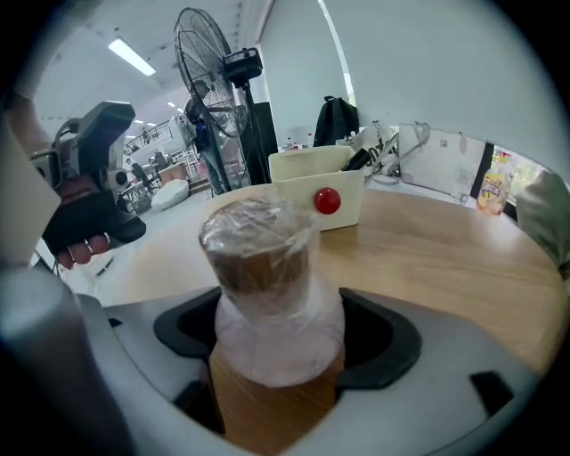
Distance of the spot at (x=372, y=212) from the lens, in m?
about 0.208 m

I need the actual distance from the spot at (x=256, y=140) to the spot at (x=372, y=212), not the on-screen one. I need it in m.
about 0.780 m

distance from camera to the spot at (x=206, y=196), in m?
about 2.392 m

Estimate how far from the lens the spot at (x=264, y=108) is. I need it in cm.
about 119.4 cm

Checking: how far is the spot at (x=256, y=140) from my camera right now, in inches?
about 28.7 in

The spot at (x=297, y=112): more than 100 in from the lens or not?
no

